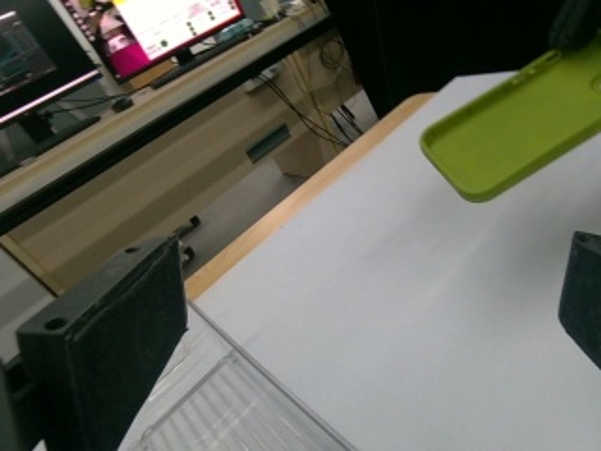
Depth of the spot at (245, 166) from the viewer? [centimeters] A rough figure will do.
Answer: 166
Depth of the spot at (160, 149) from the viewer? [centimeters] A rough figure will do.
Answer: 145
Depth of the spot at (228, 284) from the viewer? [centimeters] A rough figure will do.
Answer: 47
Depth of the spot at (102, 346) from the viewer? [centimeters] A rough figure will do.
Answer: 7
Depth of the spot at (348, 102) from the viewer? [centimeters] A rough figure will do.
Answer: 185
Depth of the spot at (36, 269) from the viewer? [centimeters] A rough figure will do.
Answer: 131
